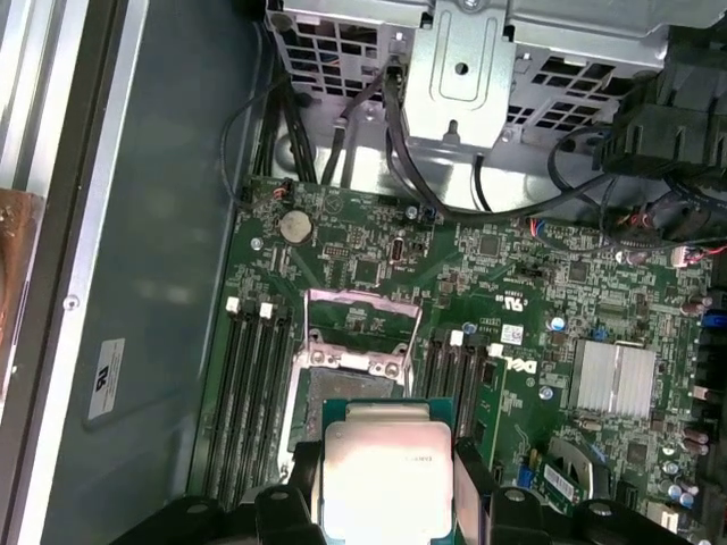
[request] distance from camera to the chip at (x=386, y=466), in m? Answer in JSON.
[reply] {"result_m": 0.147}
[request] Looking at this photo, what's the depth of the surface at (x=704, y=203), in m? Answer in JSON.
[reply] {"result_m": 0.226}
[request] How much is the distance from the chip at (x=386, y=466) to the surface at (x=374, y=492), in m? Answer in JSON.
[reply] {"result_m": 0.009}
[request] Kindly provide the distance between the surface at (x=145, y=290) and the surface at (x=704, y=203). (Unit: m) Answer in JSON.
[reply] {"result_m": 0.272}
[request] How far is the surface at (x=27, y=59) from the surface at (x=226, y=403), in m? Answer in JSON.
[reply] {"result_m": 0.284}
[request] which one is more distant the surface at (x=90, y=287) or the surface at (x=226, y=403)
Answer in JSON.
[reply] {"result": "surface at (x=226, y=403)"}
